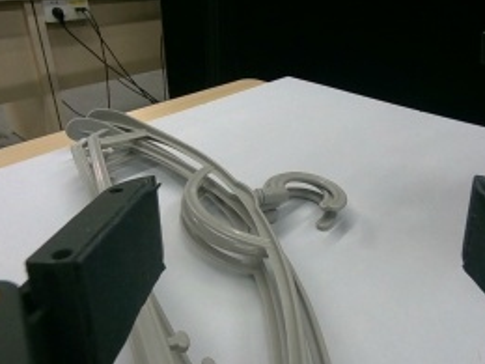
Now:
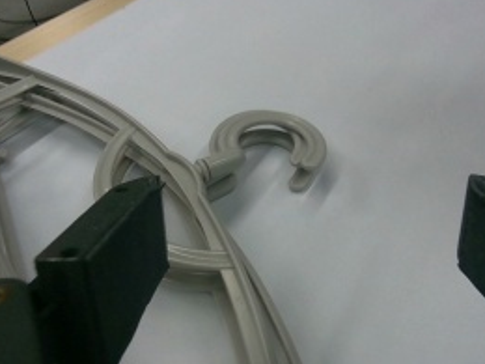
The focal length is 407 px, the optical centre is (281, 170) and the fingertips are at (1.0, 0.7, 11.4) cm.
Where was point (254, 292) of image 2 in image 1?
[290, 271]
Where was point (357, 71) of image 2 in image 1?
[376, 163]
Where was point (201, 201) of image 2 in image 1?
[257, 210]
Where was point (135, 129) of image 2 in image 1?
[213, 168]
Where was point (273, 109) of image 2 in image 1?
[310, 172]
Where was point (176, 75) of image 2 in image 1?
[241, 147]
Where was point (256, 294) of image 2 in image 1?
[291, 273]
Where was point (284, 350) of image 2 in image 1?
[309, 320]
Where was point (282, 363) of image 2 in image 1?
[308, 331]
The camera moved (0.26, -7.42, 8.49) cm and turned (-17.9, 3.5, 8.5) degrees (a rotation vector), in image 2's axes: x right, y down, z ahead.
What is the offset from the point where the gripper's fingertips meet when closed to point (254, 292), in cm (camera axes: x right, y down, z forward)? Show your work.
Same point in image 1: (290, 271)
Lens distortion: small
With the camera's turn undone = (290, 271) rotated by (17.9, -3.5, -8.5) degrees = (270, 142)
Parallax in y = 142 - 292 = -150 px
Pixels from centre = 142 - 170 = -28 px
Depth = (focal length * move down - pixels from centre * move ahead) / parallax = (407 * (-7.42) - (-28) * 8.49) / (-150) = (-3019.94 - (-237.72)) / (-150) = -2782.22 / (-150) = 18.5 cm
Right of the camera = (x - centre x) * depth / focal length = (254 - 281) * 18.5 / 407 = -1.2 cm
Down from the camera = (y - centre y) * depth / focal length = (292 - 170) * 18.5 / 407 = 5.5 cm
Offset = (right, down, depth) - fingertips = (-1.2, 5.5, 18.5) - (1.0, 0.7, 11.4) = (-2.2, 4.8, 7.1) cm
If I closed now, would that point be between the fingertips? no
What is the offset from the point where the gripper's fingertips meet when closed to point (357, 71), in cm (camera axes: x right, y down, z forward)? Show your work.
Same point in image 1: (376, 163)
Lens distortion: small
With the camera's turn undone = (376, 163) rotated by (17.9, -3.5, -8.5) degrees = (343, 19)
Parallax in y = 19 - 71 = -52 px
Pixels from centre = 19 - 170 = -151 px
Depth = (focal length * move down - pixels from centre * move ahead) / parallax = (407 * (-7.42) - (-151) * 8.49) / (-52) = (-3019.94 - (-1281.99)) / (-52) = -1737.95 / (-52) = 33.4 cm
Right of the camera = (x - centre x) * depth / focal length = (357 - 281) * 33.4 / 407 = 6.2 cm
Down from the camera = (y - centre y) * depth / focal length = (71 - 170) * 33.4 / 407 = -8.1 cm
Offset = (right, down, depth) - fingertips = (6.2, -8.1, 33.4) - (1.0, 0.7, 11.4) = (5.2, -8.8, 22.0) cm
If I closed now, would that point be between the fingertips? no
